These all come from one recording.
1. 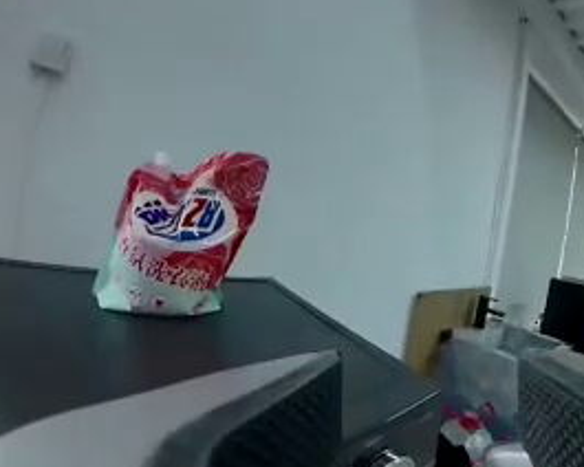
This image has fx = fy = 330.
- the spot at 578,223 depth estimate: 9.2 ft
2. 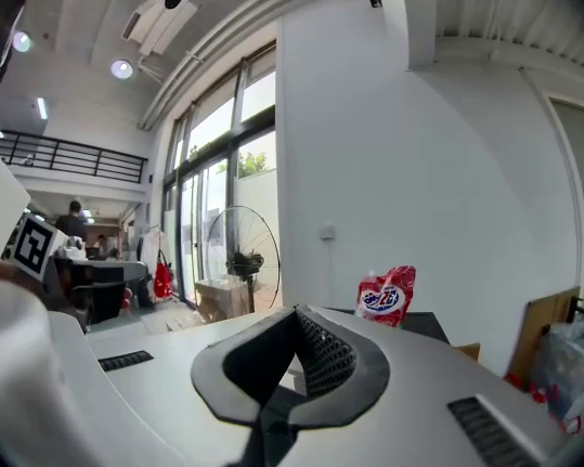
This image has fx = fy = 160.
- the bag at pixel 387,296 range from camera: 1.6 ft
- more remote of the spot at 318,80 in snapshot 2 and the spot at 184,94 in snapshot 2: the spot at 184,94 in snapshot 2
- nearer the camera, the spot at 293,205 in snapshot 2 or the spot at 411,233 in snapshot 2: the spot at 411,233 in snapshot 2
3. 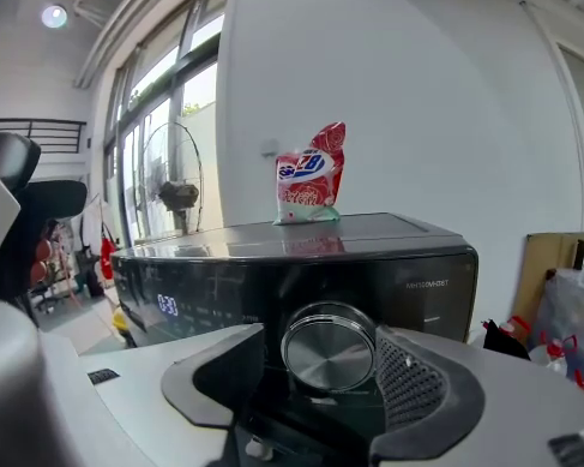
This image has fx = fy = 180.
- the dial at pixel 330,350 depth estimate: 0.3 ft
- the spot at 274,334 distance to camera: 0.4 ft
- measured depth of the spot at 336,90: 2.5 ft
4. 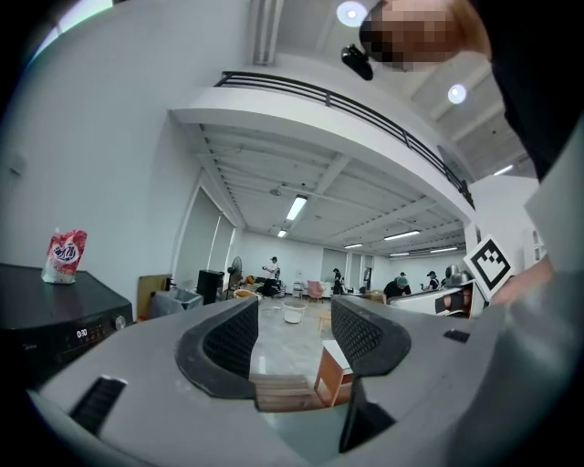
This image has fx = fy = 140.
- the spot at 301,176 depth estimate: 7.5 ft
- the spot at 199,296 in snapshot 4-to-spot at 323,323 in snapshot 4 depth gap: 5.0 ft
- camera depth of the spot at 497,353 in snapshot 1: 4.0 ft
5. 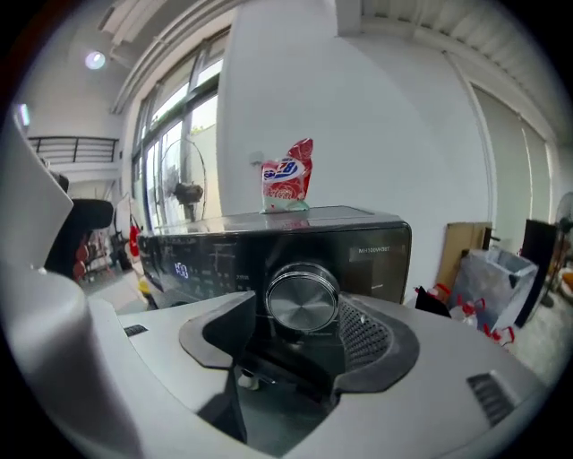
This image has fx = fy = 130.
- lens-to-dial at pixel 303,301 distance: 0.3 ft
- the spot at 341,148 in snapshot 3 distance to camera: 1.3 ft
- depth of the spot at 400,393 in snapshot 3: 0.2 ft
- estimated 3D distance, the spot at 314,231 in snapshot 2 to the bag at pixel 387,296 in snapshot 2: 2.2 ft
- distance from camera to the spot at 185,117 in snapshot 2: 10.3 ft
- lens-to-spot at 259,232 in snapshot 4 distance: 19.4 ft
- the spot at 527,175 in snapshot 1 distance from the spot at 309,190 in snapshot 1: 6.4 ft
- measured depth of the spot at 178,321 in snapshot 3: 0.6 ft
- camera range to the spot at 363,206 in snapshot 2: 3.1 ft
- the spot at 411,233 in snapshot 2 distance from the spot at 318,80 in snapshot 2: 4.6 ft
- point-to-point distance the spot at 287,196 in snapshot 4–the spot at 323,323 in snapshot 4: 10.6 ft
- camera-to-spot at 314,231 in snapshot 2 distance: 3.6 ft
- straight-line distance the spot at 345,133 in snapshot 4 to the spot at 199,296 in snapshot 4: 8.6 ft
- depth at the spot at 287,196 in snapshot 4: 9.8 ft
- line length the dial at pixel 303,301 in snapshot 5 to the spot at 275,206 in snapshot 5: 1.1 ft
